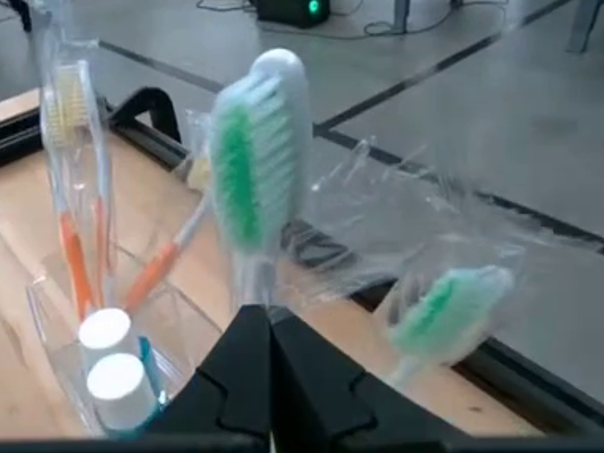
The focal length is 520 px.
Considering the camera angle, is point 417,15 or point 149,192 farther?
point 417,15

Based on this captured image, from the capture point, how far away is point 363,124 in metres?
2.340

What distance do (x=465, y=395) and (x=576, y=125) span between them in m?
2.252

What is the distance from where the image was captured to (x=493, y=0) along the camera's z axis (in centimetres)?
352.5

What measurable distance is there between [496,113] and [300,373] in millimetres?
2490

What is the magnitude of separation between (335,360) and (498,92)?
266.9cm

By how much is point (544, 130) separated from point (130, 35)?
279.1cm

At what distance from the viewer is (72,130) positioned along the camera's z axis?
0.244 metres

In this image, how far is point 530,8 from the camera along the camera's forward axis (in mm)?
3367

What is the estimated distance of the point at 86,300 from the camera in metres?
0.256

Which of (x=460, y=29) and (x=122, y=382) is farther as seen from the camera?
(x=460, y=29)

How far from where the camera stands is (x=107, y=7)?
14.164 ft

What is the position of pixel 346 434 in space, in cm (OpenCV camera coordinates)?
(0.5, 2.4, 6.1)

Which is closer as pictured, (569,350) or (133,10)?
(569,350)

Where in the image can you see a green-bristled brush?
(249,127)

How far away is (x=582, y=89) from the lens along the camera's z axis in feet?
8.180

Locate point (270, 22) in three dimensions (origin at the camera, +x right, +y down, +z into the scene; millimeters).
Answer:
(-228, -1403, 3587)

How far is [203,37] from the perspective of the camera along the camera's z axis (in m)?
3.464
